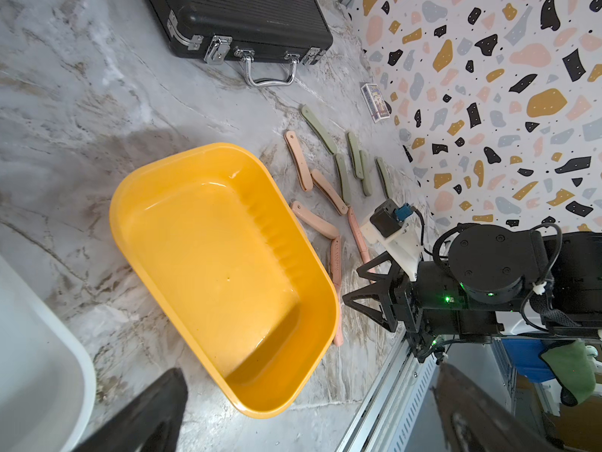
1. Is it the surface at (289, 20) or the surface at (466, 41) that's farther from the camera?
surface at (466, 41)
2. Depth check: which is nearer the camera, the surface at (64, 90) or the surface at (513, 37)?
surface at (64, 90)
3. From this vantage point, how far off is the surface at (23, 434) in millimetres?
181
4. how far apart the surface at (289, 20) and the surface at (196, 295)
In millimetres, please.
395
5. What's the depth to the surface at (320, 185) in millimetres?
436
